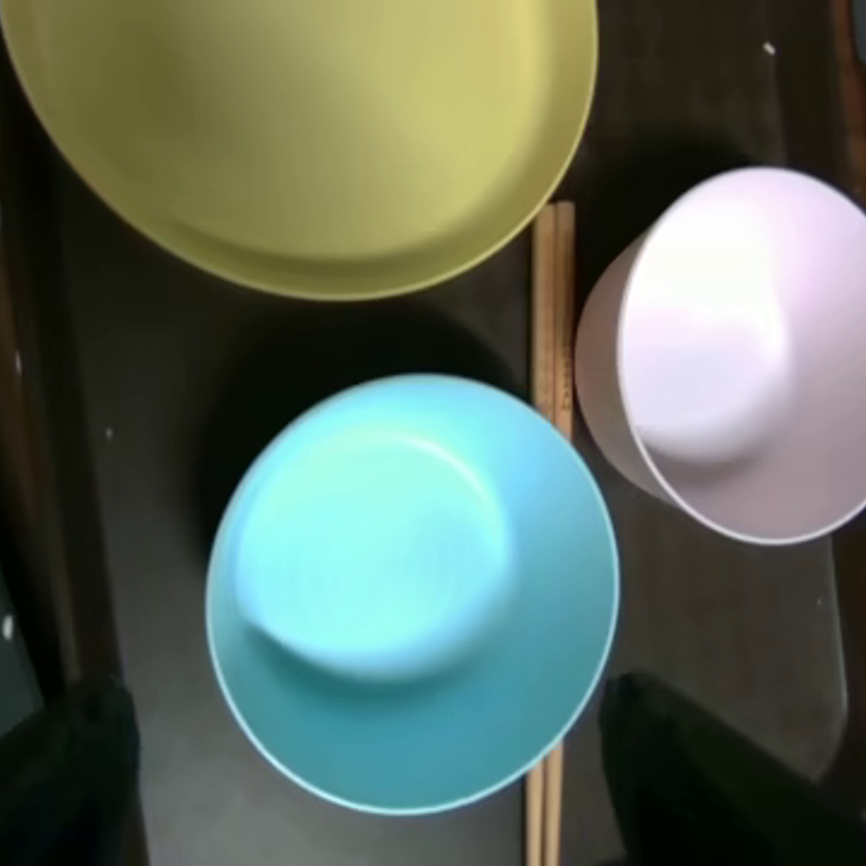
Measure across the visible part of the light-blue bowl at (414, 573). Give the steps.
True size ≈ 12.1 cm
Opposite edges: (412, 376), (412, 811)
Size in the image = 811 − 376 = 435 px
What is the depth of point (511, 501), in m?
0.251
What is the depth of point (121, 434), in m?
0.236
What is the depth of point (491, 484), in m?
0.254
